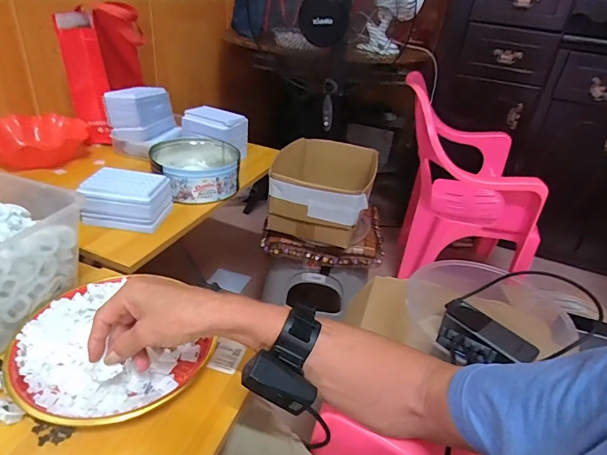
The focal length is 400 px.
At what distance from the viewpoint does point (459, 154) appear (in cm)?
136.3

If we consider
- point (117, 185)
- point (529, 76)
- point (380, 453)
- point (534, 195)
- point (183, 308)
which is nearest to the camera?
point (183, 308)

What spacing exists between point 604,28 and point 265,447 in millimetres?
1121

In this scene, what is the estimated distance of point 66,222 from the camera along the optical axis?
0.500 metres

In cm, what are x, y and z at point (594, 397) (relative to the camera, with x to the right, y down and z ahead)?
(18.3, 10.7, 25.6)

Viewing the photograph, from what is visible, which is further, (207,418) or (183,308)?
(207,418)

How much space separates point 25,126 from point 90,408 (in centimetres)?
73.9

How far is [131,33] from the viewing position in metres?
0.902

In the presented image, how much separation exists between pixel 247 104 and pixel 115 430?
4.459ft

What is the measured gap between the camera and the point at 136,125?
2.855 feet

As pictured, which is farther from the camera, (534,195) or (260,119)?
(260,119)

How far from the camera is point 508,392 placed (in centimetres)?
31.0

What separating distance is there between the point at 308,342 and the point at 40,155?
69.9 centimetres

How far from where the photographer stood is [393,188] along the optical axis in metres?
1.933

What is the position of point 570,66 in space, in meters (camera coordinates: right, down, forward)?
(0.705, -0.427, 1.071)

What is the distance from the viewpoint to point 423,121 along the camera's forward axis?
40.23 inches

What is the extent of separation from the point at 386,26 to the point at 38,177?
999 mm

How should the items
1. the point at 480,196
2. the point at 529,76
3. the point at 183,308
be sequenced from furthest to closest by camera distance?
the point at 480,196
the point at 529,76
the point at 183,308

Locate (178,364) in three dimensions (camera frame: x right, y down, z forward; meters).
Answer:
(-0.145, 0.160, 0.467)

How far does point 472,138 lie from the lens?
128.9 centimetres

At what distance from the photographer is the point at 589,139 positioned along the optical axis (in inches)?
46.36

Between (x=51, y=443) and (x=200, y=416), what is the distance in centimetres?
13.8

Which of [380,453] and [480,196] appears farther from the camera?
[480,196]
